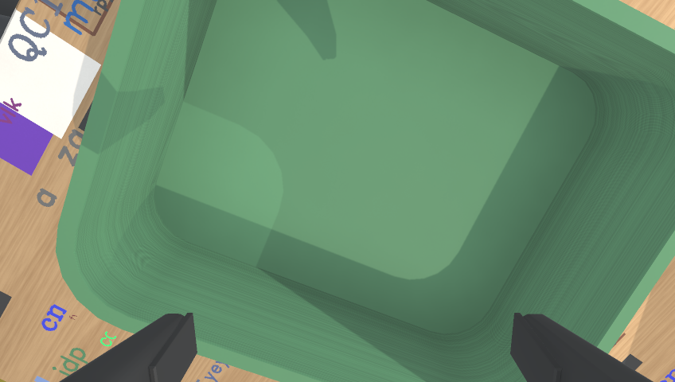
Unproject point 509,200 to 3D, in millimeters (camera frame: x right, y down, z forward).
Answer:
(88, 5, 210)

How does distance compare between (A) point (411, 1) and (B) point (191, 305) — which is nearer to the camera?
(B) point (191, 305)

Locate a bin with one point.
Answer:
(375, 180)

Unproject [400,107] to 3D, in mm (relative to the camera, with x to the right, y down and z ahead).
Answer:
(30, -40, 196)

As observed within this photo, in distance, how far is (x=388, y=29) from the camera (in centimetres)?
18.7

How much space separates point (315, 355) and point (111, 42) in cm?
13.2

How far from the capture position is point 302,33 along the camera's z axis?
0.186 meters

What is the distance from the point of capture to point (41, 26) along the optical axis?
0.602 ft

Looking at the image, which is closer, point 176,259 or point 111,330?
point 176,259

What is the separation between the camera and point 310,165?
20.1cm

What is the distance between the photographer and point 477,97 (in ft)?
0.644

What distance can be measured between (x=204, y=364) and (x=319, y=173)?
0.129 m

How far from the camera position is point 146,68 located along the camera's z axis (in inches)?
5.43

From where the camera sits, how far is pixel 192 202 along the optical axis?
0.204 metres

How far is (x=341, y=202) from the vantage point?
0.679 ft

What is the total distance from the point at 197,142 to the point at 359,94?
0.081 m

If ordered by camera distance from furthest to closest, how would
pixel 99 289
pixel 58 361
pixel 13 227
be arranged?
pixel 58 361
pixel 13 227
pixel 99 289
